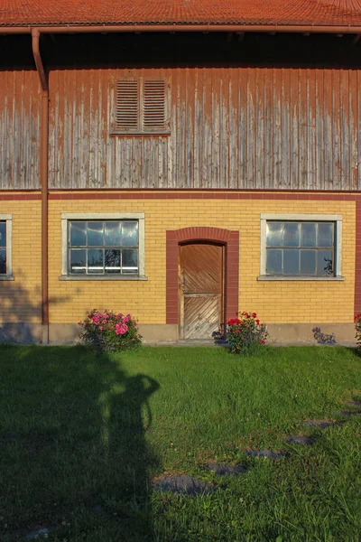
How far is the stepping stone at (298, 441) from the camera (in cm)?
425.8
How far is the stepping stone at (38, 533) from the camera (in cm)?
270.6
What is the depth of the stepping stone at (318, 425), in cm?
471.9
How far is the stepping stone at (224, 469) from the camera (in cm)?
363.3
